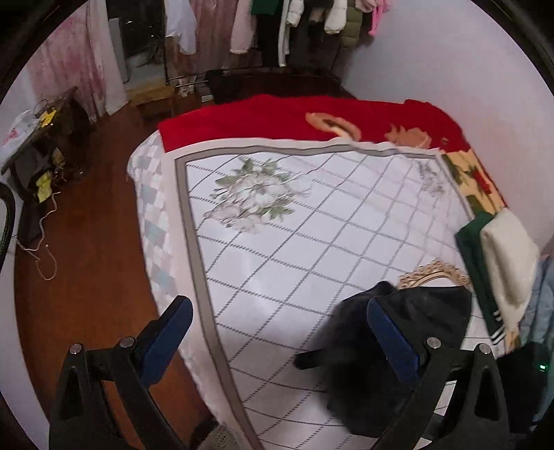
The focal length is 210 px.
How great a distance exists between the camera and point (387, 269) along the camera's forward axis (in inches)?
13.22

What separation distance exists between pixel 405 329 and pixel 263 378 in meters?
0.23

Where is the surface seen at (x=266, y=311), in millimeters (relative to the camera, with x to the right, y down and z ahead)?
(-17, 105, 271)

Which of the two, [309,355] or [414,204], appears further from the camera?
[414,204]

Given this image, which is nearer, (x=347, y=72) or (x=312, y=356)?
(x=312, y=356)

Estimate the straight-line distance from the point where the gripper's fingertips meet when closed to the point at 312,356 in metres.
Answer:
0.17

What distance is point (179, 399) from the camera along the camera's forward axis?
0.52 meters

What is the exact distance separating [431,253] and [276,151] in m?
0.39

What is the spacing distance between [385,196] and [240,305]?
0.35 meters

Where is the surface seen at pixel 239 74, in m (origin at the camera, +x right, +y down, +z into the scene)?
(-0.292, -1.143, 1.238)

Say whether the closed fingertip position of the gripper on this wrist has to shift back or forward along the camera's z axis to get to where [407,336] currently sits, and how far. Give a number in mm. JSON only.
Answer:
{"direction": "back", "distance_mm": 61}

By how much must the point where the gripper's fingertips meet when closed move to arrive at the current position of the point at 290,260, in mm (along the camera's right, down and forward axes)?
(15, 6, 177)

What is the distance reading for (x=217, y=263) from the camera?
284 millimetres

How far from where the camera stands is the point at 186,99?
1.08 metres

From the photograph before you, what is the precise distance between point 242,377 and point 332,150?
1.453 feet

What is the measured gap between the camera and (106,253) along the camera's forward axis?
705 mm

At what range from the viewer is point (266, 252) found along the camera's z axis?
30.5 centimetres

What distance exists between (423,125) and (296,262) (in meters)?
0.79

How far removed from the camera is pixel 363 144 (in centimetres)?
46.0

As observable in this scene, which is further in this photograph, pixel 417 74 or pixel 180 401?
pixel 417 74

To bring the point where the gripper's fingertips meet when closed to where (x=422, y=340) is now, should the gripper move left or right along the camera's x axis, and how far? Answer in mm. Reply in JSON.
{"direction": "right", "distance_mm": 58}

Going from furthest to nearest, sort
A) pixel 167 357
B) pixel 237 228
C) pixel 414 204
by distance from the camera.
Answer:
pixel 414 204
pixel 237 228
pixel 167 357

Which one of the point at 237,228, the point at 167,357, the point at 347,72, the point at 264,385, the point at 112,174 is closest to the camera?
the point at 167,357

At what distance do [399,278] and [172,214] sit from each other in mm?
395

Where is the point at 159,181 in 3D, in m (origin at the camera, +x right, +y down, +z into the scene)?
(-0.209, -0.088, 0.324)

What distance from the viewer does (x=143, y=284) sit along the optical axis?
0.70 m

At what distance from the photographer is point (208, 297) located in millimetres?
267
